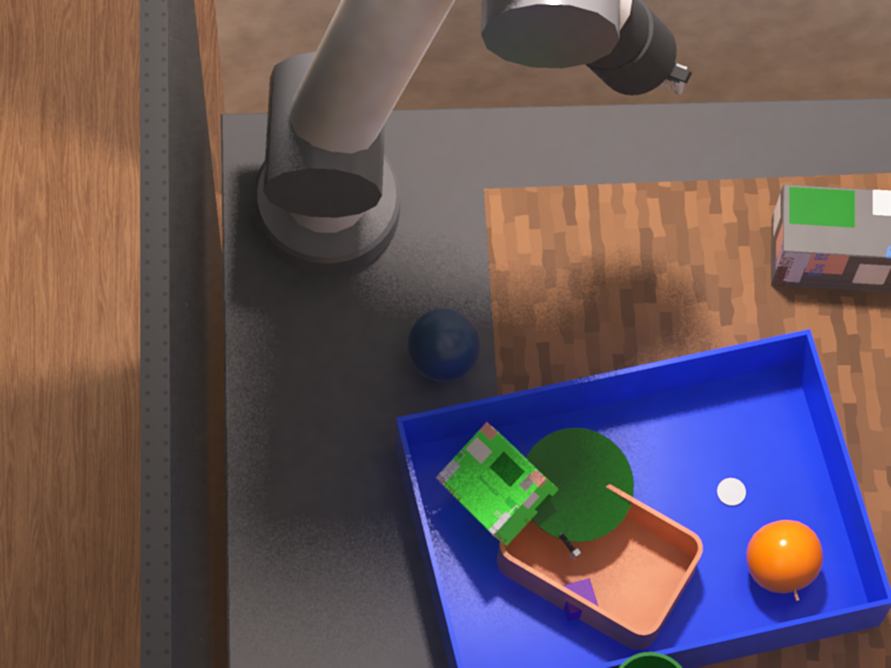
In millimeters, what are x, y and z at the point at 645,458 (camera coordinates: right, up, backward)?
(180, -113, -2508)

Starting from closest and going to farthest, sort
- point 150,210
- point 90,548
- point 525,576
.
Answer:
point 150,210, point 525,576, point 90,548

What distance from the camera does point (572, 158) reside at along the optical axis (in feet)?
8.60

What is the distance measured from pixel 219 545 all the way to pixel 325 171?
46.4cm

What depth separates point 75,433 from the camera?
3.17 m

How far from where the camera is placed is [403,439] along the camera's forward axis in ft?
7.98

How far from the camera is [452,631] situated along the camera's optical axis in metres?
2.37

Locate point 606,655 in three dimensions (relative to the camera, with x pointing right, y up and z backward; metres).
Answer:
(0.142, -0.282, -2.439)

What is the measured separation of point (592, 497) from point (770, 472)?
0.18 m

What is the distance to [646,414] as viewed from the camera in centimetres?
252.4

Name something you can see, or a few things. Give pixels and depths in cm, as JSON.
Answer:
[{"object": "bolt", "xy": [570, 546], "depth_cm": 242.2}, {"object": "box", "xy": [496, 484], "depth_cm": 240.9}]

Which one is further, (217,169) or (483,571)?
(217,169)

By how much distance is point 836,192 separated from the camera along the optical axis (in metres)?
2.53

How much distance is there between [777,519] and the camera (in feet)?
8.17

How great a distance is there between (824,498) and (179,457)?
0.74 metres

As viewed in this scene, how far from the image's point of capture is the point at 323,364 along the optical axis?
2536 mm

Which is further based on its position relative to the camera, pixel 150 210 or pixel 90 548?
pixel 90 548

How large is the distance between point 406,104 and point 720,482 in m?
0.75
